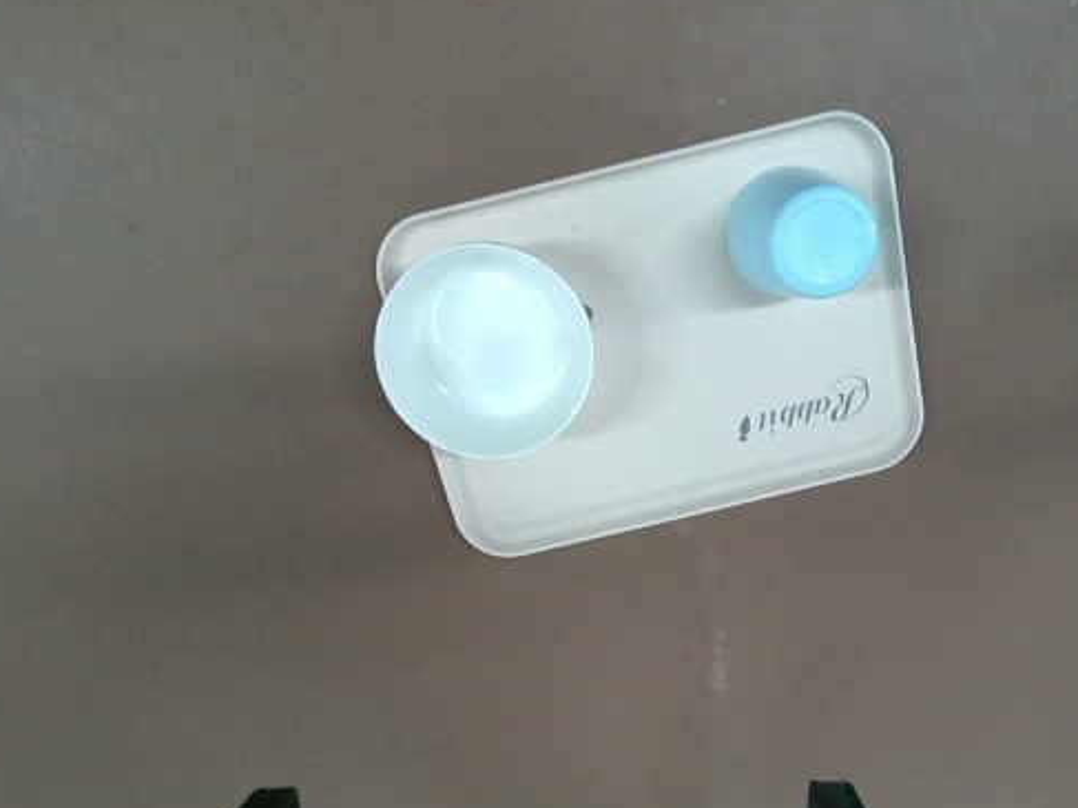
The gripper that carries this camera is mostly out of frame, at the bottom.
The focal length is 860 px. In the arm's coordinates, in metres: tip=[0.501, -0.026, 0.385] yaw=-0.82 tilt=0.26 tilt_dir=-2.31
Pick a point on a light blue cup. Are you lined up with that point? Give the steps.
Light blue cup: at (800, 233)
Where the gripper would land: (580, 381)
Error right in the image ≈ 0.112 m
Error up in the image ≈ 0.082 m
Image right, in the arm's axes = (cos(yaw), sin(yaw)) = (cos(-0.82), sin(-0.82)) = (0.682, -0.731)
Image up, in the arm's axes = (-sin(yaw), cos(yaw)) = (0.731, 0.682)
Move = error right × image right + error up × image up = 0.112 × (0.682, -0.731) + 0.082 × (0.731, 0.682) = (0.136, -0.026) m
Target = tip + move = (0.501, -0.026) + (0.136, -0.026) = (0.637, -0.052) m
Distance to move = √(0.136² + (-0.026)²) = 0.138 m
Lined up (within 0.02 m)? 0.138 ≥ 0.02, so no
